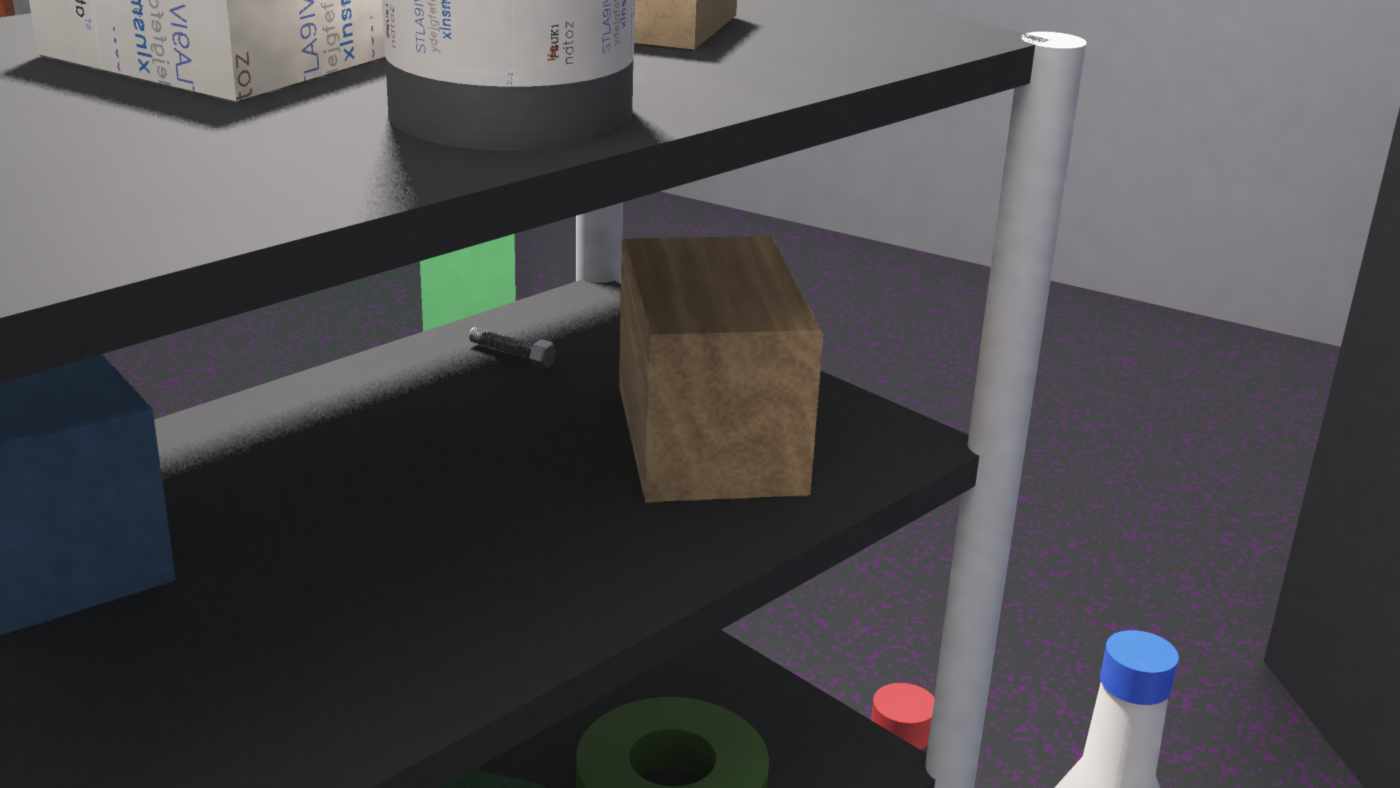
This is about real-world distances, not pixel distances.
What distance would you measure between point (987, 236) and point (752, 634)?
169.0cm

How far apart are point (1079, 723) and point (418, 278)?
6.426 ft

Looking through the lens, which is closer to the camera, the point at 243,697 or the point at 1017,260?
the point at 243,697

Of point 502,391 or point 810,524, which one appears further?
point 502,391

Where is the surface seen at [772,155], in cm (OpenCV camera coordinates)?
(1.9, -6.1, 39.7)

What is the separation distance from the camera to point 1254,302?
3.504 meters

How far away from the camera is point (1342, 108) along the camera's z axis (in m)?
3.258

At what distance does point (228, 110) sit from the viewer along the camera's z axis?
377mm

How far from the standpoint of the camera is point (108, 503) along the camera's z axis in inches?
16.62

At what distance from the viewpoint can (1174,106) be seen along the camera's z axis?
3429mm

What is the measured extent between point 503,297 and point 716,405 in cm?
184.5

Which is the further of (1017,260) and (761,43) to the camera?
(1017,260)

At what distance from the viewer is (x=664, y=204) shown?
4104 millimetres

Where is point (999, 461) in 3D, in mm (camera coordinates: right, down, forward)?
(102, 23, 529)

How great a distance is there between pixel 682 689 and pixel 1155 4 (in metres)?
3.061

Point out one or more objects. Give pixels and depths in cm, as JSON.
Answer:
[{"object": "bolt", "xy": [511, 345], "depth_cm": 58.2}]

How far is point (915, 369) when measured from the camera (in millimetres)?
3255

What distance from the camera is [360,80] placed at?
0.405 m
